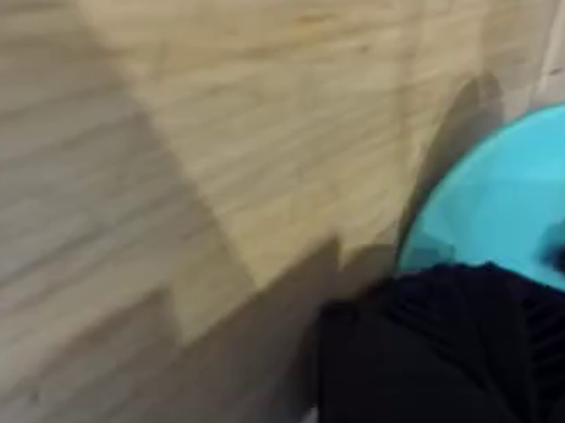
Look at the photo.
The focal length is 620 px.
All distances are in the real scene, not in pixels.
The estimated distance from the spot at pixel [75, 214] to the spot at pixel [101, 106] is 0.015 metres.
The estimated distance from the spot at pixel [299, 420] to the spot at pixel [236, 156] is 0.086 metres.
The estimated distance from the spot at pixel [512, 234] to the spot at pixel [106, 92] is 0.154 metres.
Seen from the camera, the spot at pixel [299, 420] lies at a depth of 0.165 metres.
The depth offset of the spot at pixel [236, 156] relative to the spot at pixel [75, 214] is 0.026 metres.
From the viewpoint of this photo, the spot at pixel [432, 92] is 0.180 metres away.
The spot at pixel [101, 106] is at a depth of 0.084 metres.
